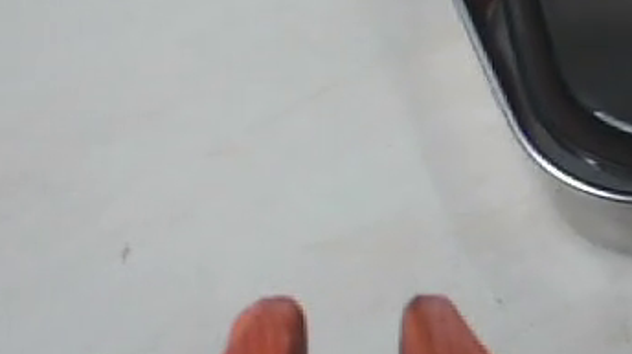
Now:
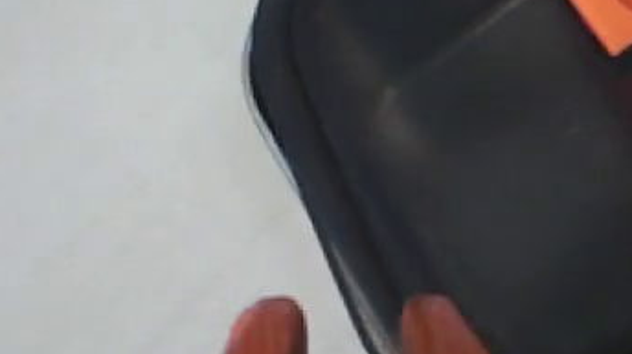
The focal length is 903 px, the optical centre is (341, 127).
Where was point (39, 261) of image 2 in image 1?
[188, 37]
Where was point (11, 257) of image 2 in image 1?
[165, 28]
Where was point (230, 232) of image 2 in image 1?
[357, 56]
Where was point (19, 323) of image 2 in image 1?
[161, 78]
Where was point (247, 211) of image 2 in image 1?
[375, 44]
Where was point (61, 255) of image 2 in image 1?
[208, 37]
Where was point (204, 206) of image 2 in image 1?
[339, 32]
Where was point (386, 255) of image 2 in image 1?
[528, 59]
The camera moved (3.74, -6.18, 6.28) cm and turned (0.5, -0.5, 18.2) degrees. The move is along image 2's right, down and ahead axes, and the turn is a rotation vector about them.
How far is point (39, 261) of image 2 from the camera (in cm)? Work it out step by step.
Same point in image 1: (188, 37)
Lens distortion: small
Corrected for the turn = (188, 37) rotated by (-0.5, 0.5, -18.2) degrees = (177, 96)
Disparity in y = 96 - 261 = -165 px
Pixels from centre = 96 - 127 = -31 px
Depth = (focal length × move down - pixels from centre × move ahead) / disparity = (903 × (-6.18) - (-31) × 6.28) / (-165) = (-5580.54 - (-194.68)) / (-165) = -5385.86 / (-165) = 32.6 cm
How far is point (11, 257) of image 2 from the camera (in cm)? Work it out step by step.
Same point in image 1: (165, 28)
Lens distortion: small
Corrected for the turn = (165, 28) rotated by (-0.5, 0.5, -18.2) degrees = (152, 95)
Disparity in y = 95 - 257 = -162 px
Pixels from centre = 95 - 127 = -32 px
Depth = (focal length × move down - pixels from centre × move ahead) / disparity = (903 × (-6.18) - (-32) × 6.28) / (-162) = (-5580.54 - (-200.96)) / (-162) = -5379.58 / (-162) = 33.2 cm
